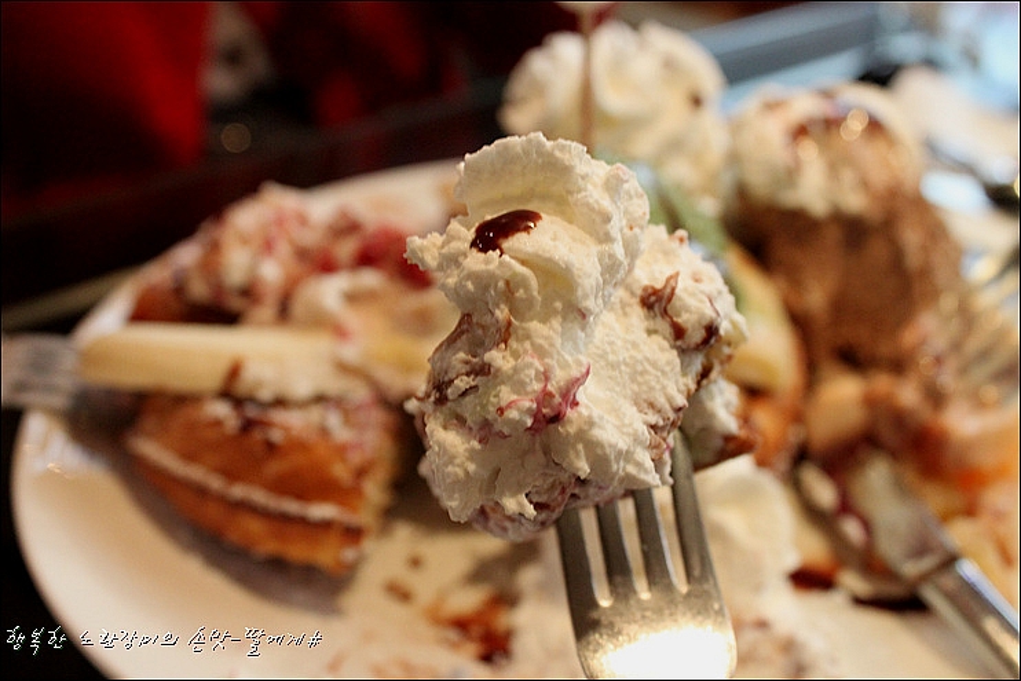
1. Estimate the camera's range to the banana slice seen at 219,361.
260 millimeters
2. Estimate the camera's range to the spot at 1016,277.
264 millimeters
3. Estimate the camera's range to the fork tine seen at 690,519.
191 millimeters
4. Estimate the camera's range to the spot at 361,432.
260 millimeters
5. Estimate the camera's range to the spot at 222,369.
259 millimeters
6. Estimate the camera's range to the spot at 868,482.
274 millimeters
